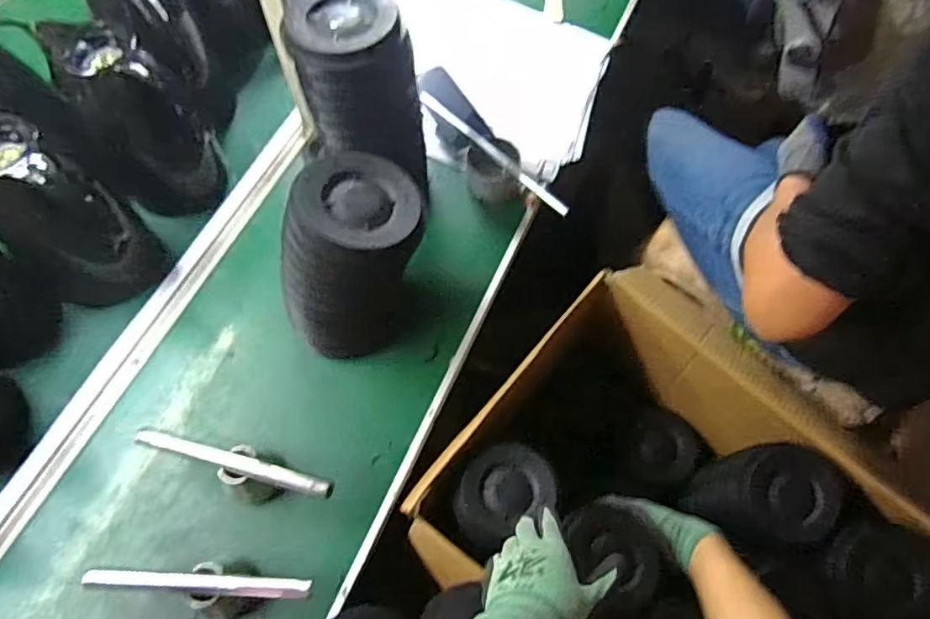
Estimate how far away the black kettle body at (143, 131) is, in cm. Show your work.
Edges: (79, 23), (205, 213)
Physical span ≈ 27.0 cm
Span in the image = √((205 − 79)² + (213 − 23)²) = 228 px
Focal length ≈ 580 px
Distance = focal length × physical span / span in the image = 580 × 27.0 / 228 = 68.7 cm
